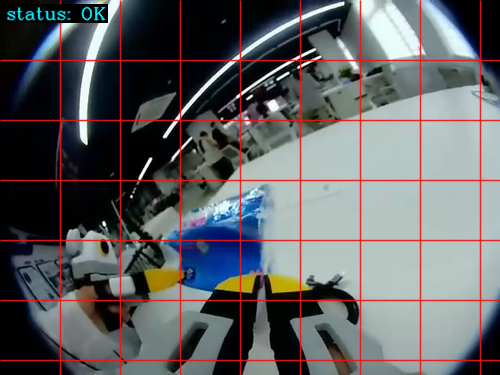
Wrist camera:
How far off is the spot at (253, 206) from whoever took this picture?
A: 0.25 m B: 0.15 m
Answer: B: 0.15 m
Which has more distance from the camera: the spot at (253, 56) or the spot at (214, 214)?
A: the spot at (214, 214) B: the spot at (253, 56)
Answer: B: the spot at (253, 56)
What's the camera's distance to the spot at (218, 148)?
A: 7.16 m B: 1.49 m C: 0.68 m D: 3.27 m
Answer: D: 3.27 m
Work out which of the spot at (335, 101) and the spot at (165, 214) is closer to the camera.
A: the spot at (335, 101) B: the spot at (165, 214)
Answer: B: the spot at (165, 214)
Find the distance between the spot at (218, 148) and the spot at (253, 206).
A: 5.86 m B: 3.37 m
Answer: B: 3.37 m
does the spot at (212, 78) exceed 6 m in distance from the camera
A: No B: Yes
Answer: A: No
